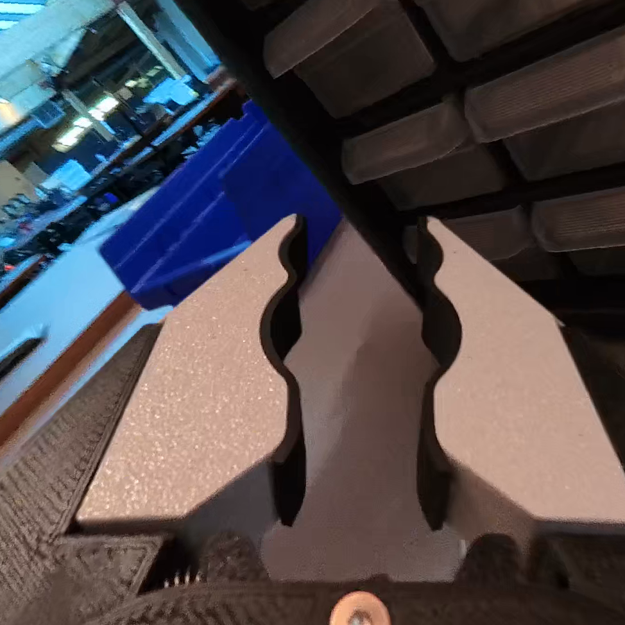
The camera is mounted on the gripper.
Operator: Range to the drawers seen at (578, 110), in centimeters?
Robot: Approx. 12.1 centimetres
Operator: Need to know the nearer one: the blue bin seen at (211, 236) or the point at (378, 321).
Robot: The point at (378, 321)
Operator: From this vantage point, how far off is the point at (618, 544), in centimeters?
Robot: Approx. 6.0 centimetres
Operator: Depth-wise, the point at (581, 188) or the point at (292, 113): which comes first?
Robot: The point at (581, 188)
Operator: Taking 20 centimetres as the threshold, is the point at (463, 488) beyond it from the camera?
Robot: No
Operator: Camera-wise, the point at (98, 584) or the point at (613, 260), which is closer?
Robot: The point at (98, 584)
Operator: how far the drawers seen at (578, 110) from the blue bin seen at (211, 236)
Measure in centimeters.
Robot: Approx. 49.0 centimetres
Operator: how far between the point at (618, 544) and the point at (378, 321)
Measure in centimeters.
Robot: Approx. 23.8 centimetres
